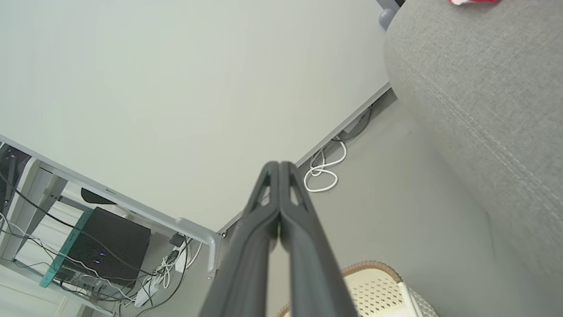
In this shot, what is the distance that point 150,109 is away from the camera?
762mm

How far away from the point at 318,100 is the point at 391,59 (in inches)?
15.91

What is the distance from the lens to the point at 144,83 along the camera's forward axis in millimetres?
716

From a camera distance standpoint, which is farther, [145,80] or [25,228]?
[25,228]

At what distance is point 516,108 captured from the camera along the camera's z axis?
7.30 inches

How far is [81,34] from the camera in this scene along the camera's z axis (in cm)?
62.9

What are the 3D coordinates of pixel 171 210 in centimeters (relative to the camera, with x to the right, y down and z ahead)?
(-40.8, 19.2, 101.5)

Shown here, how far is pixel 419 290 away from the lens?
503mm

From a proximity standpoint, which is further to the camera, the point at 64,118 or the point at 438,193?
the point at 64,118

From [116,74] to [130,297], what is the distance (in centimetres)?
158.7

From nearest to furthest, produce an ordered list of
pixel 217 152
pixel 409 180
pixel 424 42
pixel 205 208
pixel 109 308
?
pixel 424 42 → pixel 409 180 → pixel 217 152 → pixel 205 208 → pixel 109 308

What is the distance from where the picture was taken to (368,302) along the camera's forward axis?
499 millimetres

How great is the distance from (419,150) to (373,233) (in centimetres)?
23.1

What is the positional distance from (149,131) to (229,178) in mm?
290

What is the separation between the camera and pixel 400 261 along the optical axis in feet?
1.838

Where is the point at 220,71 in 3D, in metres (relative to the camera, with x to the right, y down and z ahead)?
(-0.158, -0.226, 0.711)

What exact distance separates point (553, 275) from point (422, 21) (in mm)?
282

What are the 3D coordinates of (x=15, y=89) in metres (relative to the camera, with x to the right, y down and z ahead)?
(-0.705, -0.183, 0.696)

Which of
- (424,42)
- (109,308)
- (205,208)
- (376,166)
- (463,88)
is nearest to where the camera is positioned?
(463,88)

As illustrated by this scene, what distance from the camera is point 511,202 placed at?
0.189 m

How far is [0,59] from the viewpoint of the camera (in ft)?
2.115

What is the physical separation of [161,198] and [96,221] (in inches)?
58.62

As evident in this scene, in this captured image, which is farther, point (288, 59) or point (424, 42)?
point (288, 59)
